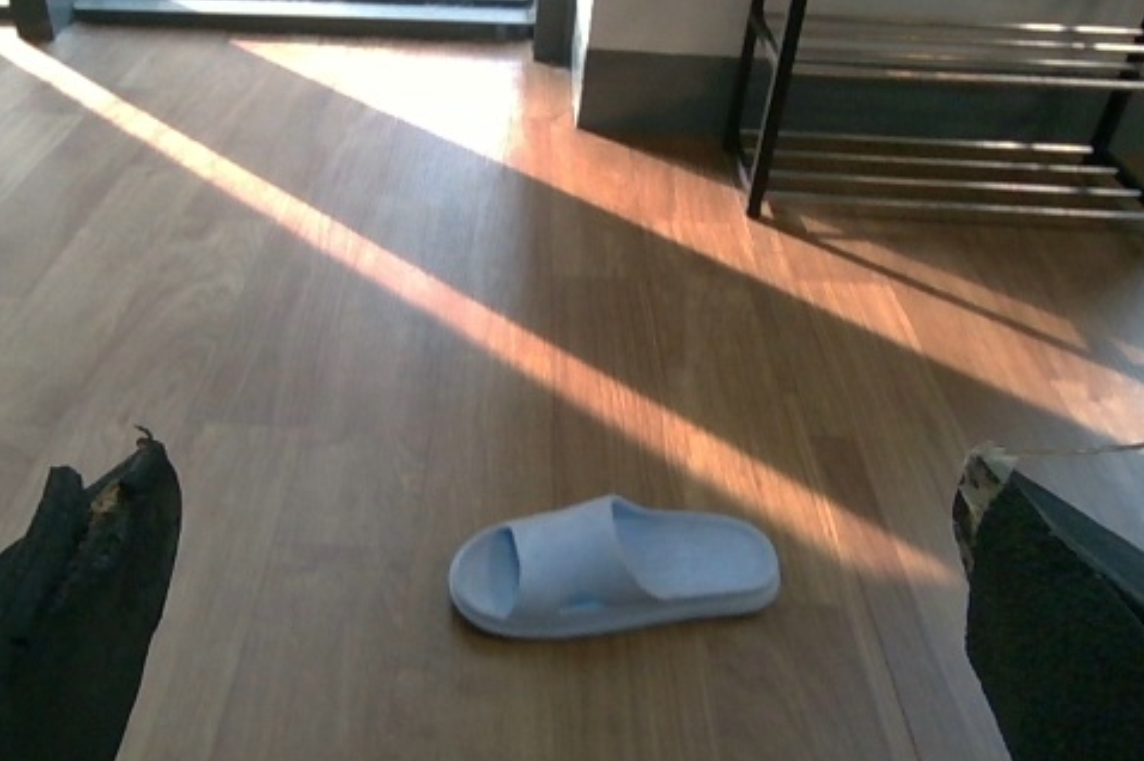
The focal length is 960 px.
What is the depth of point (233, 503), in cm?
74.8
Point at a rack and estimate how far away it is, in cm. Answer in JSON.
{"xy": [1082, 180], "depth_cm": 121.6}
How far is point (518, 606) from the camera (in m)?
0.64
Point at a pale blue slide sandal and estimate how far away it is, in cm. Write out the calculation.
Position in the image: (609, 563)
Edges: (452, 585), (769, 542)
Apparent size = √((769 − 452)² + (585 − 542)²) = 320 px
Real size ≈ 23.1 cm
Distance from the camera = focal length × real size / apparent size = 960 × 23.1 / 320 = 69.3 cm
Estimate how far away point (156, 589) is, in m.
0.09
